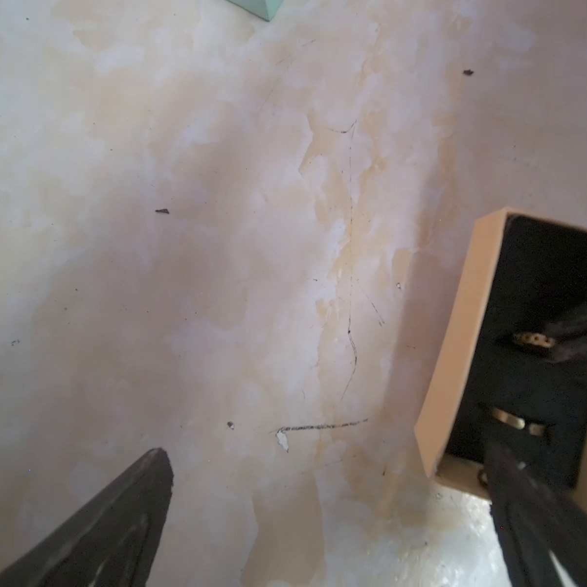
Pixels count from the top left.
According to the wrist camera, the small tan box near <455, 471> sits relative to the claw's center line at 0.3 inches down.
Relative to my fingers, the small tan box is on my right.
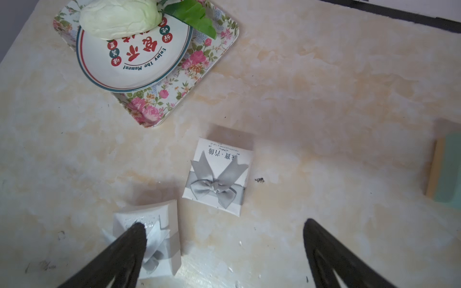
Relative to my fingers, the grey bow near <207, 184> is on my left.
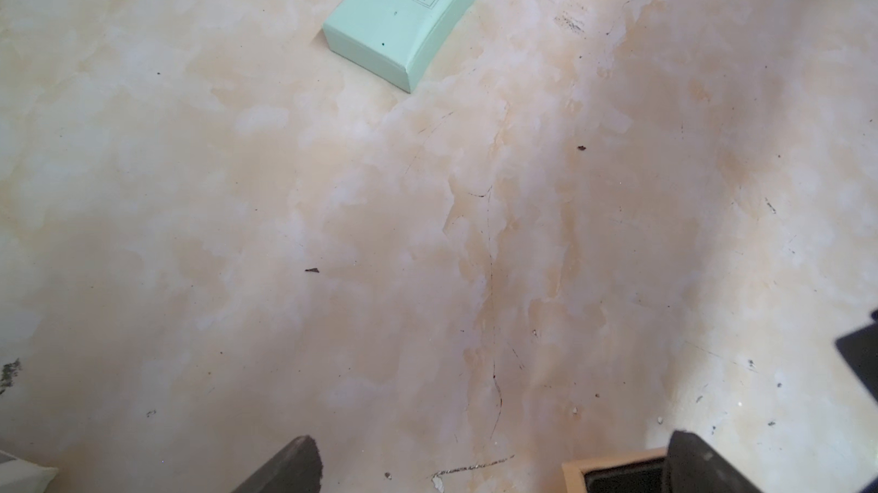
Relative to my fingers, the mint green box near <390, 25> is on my left.
